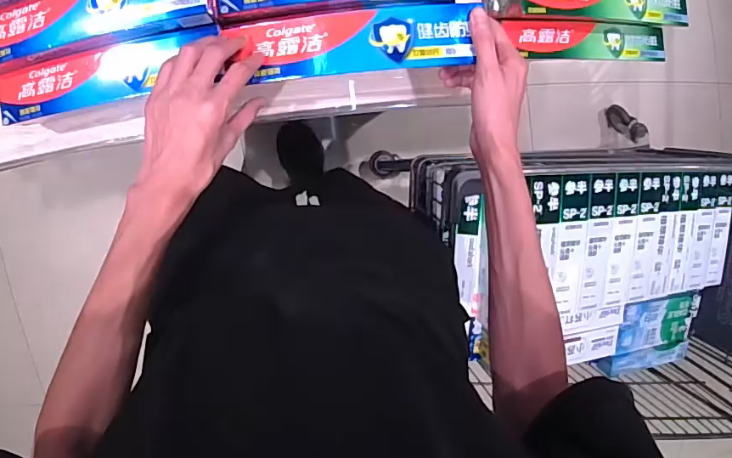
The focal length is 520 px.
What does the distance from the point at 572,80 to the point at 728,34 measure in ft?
2.566

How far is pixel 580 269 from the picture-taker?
2.487 ft

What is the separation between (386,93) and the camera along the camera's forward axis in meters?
0.563

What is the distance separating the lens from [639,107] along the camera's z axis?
1531 mm

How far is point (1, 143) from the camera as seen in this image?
0.509m

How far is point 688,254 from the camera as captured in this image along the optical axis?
0.830 meters

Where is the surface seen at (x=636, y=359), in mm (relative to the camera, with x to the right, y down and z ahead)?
(541, 241, 906)

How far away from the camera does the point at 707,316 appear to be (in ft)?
2.986

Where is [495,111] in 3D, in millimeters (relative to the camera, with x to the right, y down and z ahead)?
(114, -100, 434)

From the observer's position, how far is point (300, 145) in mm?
1395

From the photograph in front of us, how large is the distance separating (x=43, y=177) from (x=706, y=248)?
1.677m

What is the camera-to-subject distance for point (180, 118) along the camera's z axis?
1.247 ft

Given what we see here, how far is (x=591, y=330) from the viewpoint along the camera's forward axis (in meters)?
0.846

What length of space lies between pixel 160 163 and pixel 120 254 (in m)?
0.080

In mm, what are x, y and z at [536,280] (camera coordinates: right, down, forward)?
(148, 42, 432)

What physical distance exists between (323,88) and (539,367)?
0.355 m
